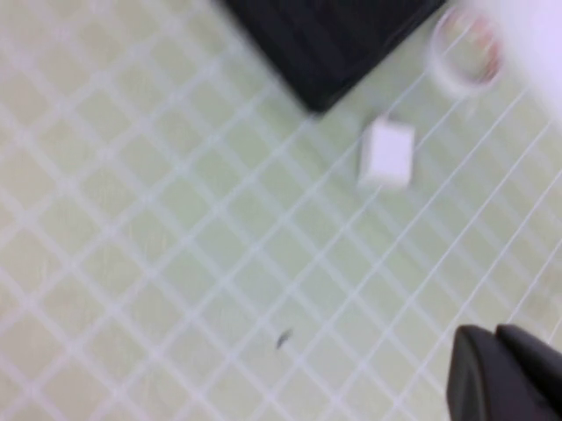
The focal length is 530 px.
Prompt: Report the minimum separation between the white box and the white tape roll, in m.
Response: around 0.084m

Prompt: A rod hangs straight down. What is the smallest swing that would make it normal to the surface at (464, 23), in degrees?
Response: around 21 deg

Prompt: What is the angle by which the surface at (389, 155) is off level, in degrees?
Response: around 2 deg

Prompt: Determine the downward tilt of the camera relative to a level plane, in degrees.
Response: around 67 deg

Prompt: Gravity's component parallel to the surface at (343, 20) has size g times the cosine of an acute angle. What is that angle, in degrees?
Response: around 87 deg

